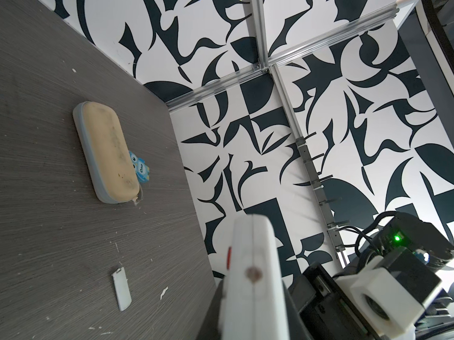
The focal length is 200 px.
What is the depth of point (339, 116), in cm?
77.6
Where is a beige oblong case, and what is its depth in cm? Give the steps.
Pixel: (112, 173)
Opposite edges: (90, 101), (121, 202)
Span in the image = √((121 − 90)² + (202 − 101)²) = 106 px
Real span ≈ 17.6 cm
Depth = focal length × real span ÷ span in the image = 200 × 17.6 ÷ 106 = 33.2 cm
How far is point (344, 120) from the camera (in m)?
0.77
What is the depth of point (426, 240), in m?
0.19
